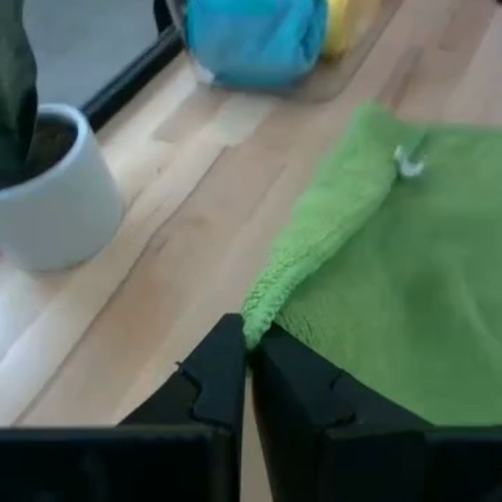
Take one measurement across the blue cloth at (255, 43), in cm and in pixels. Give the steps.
Actual size ≈ 11.5 cm
Edge pixels: (188, 43), (322, 43)
Size in pixels = 322 - 188 = 134 px
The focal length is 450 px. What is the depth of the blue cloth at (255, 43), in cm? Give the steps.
Distance from the camera = focal length × actual size / size in pixels = 450 × 11.5 / 134 = 38.6 cm
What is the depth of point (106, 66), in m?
2.336
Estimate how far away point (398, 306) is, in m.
0.243
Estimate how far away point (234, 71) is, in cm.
39.4
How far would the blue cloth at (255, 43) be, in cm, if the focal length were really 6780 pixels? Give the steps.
Distance from the camera = focal length × actual size / size in pixels = 6780 × 11.5 / 134 = 581.9 cm
